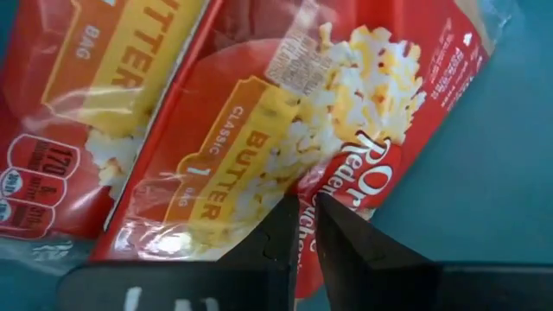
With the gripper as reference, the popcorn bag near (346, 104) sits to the right.
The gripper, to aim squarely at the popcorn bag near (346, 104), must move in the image up.
